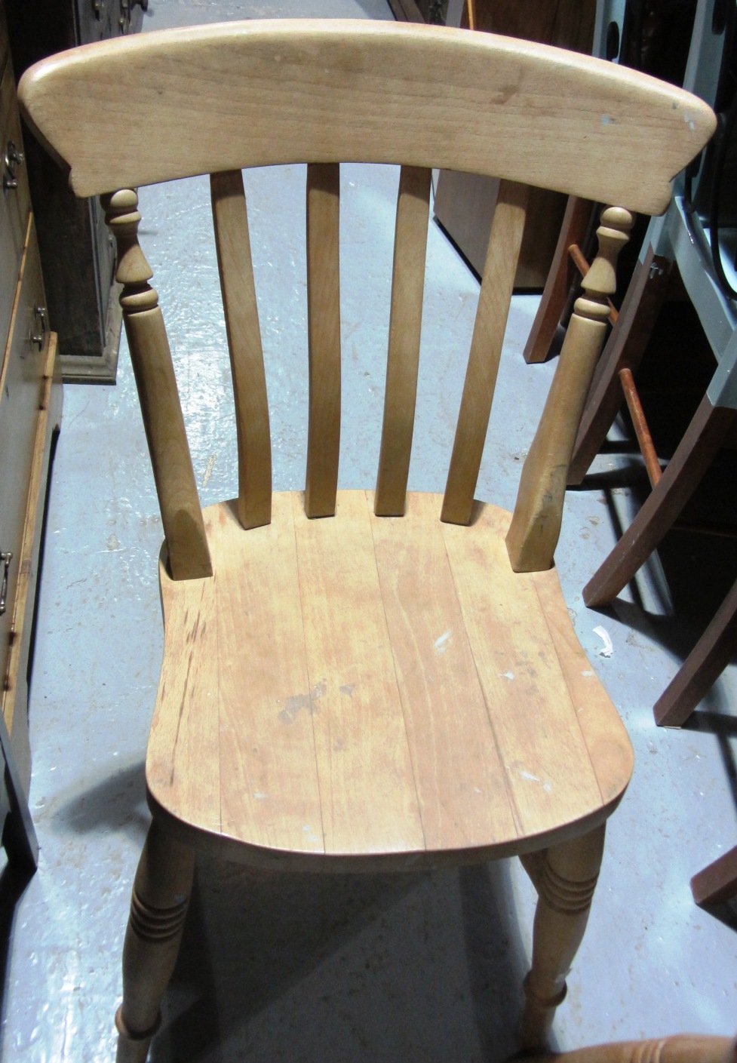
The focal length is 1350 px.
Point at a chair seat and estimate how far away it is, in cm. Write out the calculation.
Location: (376, 691)
Endpoints: (164, 657), (623, 733)
Apparent size = sqrt((623 - 164)^2 + (733 - 657)^2) = 465 px
Physical size ≈ 33.0 cm
Depth = focal length * physical size / apparent size = 1350 * 33.0 / 465 = 95.8 cm
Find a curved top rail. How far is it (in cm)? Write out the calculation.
Location: (360, 109)
Endpoints: (19, 93), (710, 120)
Apparent size = sqrt((710 - 19)^2 + (120 - 93)^2) = 692 px
Physical size ≈ 47.6 cm
Depth = focal length * physical size / apparent size = 1350 * 47.6 / 692 = 92.9 cm
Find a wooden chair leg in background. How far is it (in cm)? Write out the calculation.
Location: (621, 357)
Endpoints: (572, 483), (659, 255)
Apparent size = sqrt((659 - 572)^2 + (483 - 255)^2) = 244 px
Physical size ≈ 27.9 cm
Depth = focal length * physical size / apparent size = 1350 * 27.9 / 244 = 154.4 cm
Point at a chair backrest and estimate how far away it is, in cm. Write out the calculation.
Location: (322, 131)
Endpoints: (72, 184), (663, 210)
Apparent size = sqrt((663 - 72)^2 + (210 - 184)^2) = 592 px
Physical size ≈ 41.5 cm
Depth = focal length * physical size / apparent size = 1350 * 41.5 / 592 = 94.6 cm
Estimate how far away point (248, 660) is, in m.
0.973
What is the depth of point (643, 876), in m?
1.260
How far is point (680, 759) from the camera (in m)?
1.365
